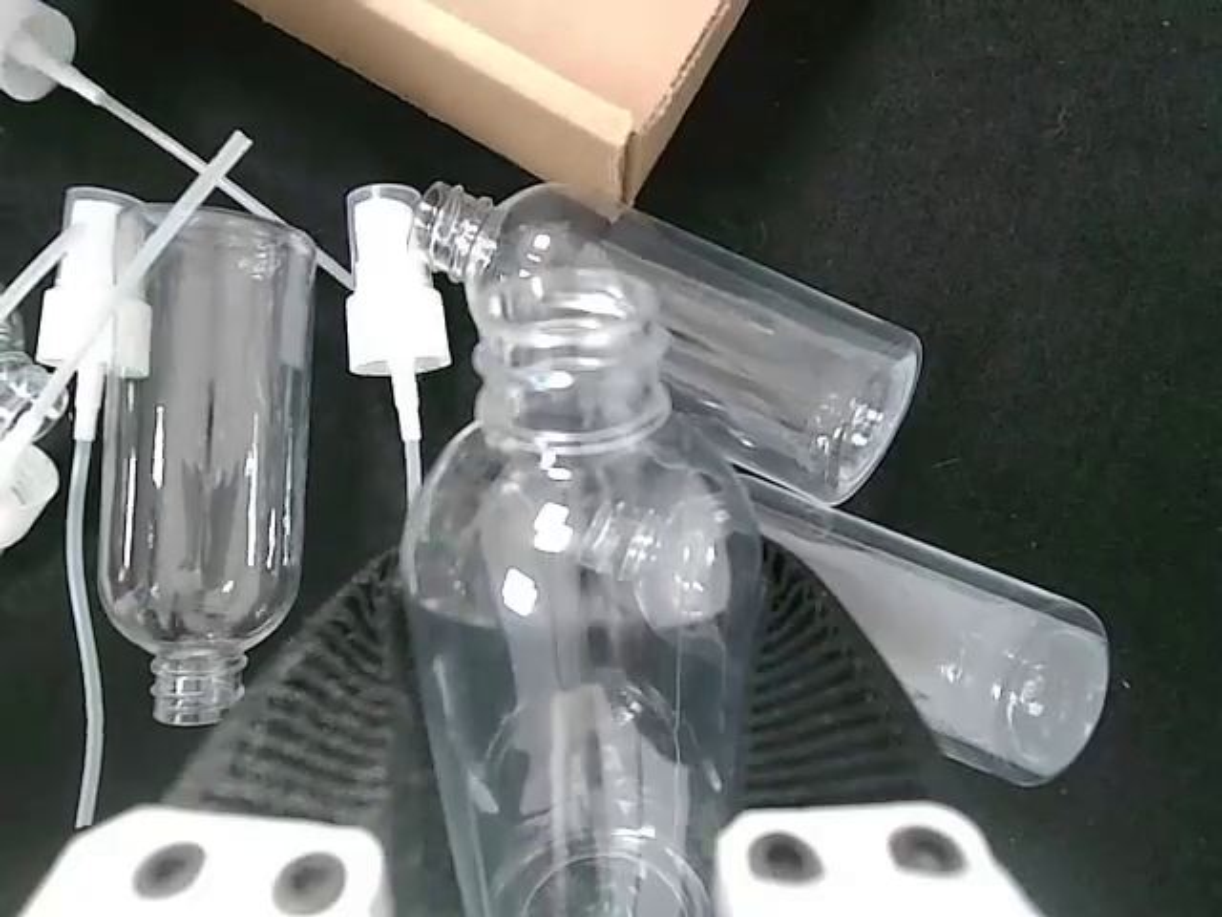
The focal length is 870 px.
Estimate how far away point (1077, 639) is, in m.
0.173
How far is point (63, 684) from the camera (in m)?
0.212
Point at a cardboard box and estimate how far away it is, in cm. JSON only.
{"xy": [514, 58], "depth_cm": 16.1}
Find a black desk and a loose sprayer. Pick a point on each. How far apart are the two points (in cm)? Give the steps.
Black desk: at (1032, 170), depth: about 20.6 cm
Loose sprayer: at (398, 306), depth: about 19.7 cm
Gap across the image: about 15.1 cm
Depth gap = 20.6 - 19.7 = 0.9 cm
Total distance = sqrt(gap across the image^2 + depth gap^2) = sqrt(15.1^2 + 0.9^2) = 15.1 cm
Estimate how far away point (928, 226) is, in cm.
20.7
